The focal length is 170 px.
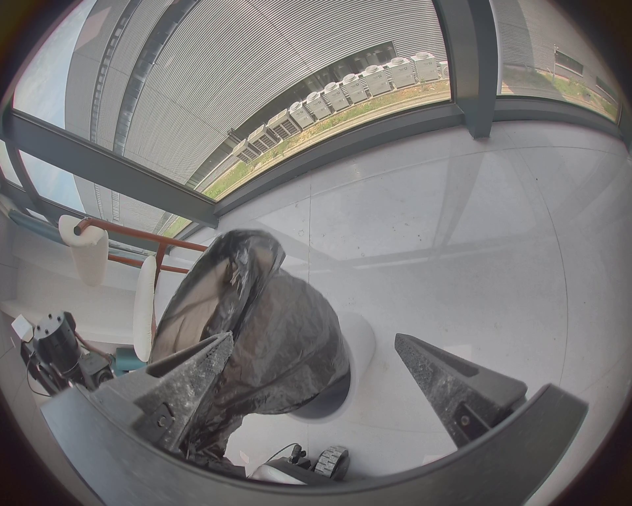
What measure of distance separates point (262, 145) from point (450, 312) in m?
0.892

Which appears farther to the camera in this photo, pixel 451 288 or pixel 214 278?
pixel 451 288

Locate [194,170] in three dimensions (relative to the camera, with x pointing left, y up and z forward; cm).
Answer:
(64.0, 43.9, 73.8)

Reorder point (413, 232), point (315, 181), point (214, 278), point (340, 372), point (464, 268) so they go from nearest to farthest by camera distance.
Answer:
1. point (214, 278)
2. point (340, 372)
3. point (464, 268)
4. point (413, 232)
5. point (315, 181)

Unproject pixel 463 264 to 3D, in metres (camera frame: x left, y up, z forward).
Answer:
(-0.374, -0.026, 0.346)

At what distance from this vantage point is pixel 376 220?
50.2cm

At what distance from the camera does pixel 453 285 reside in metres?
0.351

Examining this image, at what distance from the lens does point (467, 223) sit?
1.170 ft

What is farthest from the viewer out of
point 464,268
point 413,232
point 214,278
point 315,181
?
point 315,181

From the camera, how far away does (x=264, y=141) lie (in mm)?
631

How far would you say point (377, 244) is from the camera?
1.589ft

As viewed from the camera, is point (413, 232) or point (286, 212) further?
point (286, 212)

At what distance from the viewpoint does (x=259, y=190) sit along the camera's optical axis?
33.55 inches

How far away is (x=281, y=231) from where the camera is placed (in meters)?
0.715

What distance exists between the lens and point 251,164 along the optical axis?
75.7 cm

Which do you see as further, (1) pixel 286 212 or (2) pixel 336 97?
(1) pixel 286 212

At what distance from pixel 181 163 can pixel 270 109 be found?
550 millimetres

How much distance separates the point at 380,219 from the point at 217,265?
0.477 m

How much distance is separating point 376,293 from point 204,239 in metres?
1.236

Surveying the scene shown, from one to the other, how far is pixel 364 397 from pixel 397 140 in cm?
84.8

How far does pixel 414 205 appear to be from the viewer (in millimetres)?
447

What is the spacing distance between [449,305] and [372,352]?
0.774 feet

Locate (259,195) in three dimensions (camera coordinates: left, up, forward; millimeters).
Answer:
(306, 316, 879)
